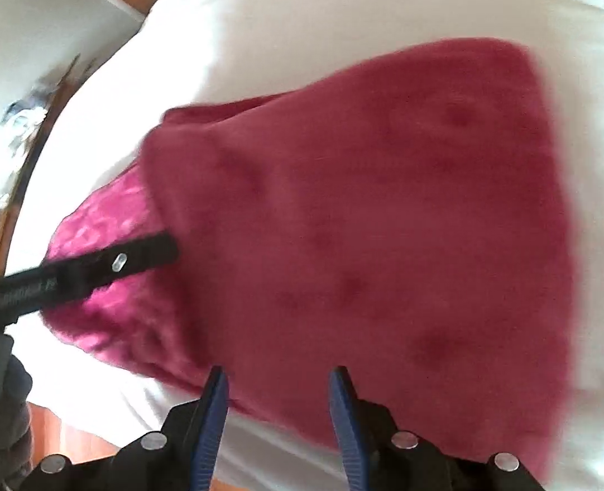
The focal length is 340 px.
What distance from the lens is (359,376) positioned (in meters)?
0.18

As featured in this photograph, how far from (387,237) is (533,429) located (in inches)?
5.17

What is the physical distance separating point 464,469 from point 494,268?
0.12 meters

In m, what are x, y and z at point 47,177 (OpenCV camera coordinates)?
(-0.574, -0.178, 0.639)

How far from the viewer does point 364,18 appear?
27.2 centimetres

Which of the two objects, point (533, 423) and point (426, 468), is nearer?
point (426, 468)

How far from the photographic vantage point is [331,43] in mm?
285

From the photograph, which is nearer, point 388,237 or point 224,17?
point 388,237

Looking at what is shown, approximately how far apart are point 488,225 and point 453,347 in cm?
6.6

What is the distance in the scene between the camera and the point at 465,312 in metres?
0.16

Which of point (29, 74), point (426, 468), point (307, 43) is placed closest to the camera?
point (426, 468)

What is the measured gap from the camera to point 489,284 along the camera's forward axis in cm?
16.1

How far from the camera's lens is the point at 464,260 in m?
0.17

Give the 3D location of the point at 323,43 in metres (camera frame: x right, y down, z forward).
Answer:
(0.023, -0.191, 0.290)

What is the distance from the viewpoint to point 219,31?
1.301 feet

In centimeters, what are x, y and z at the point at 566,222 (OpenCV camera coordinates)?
(14.2, -1.8, 14.9)

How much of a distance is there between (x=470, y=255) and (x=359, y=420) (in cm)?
11.8

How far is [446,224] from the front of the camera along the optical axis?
176mm

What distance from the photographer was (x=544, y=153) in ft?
0.53

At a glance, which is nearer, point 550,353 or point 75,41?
point 550,353

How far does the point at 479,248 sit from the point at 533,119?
0.302ft

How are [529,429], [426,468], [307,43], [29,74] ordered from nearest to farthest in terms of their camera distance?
[426,468]
[529,429]
[307,43]
[29,74]

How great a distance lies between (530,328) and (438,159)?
0.339 ft
